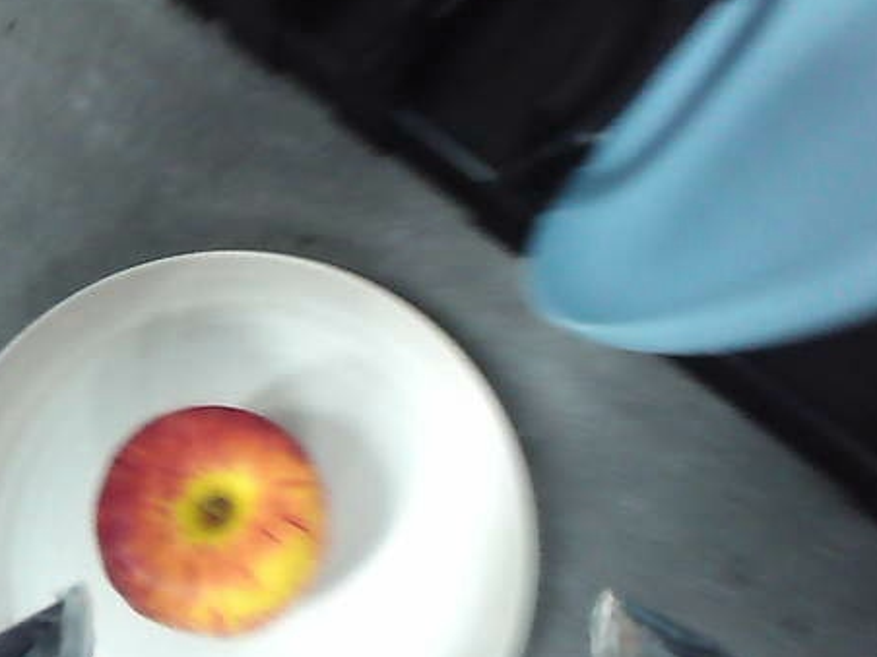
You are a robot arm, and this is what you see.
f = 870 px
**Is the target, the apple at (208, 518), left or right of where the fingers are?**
left

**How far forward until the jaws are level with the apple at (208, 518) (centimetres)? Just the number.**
10.1

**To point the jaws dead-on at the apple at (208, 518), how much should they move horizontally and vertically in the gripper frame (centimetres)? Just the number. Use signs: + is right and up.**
(-3.8, -3.2)

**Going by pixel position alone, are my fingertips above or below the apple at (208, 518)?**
below

